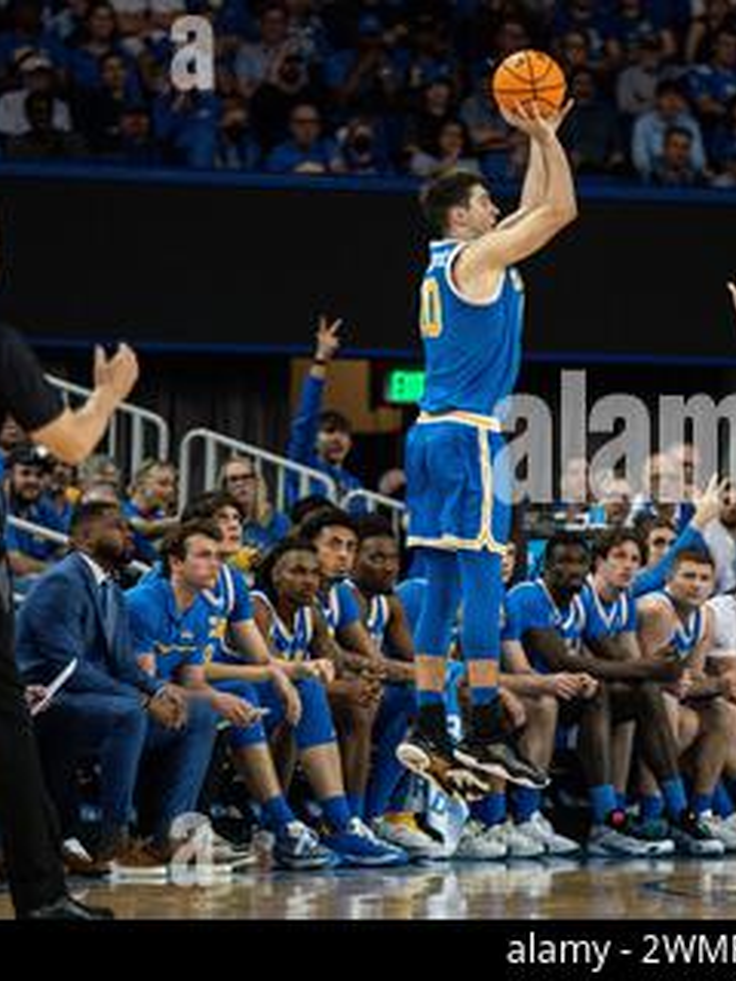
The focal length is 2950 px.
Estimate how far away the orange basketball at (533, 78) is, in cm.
1165.6
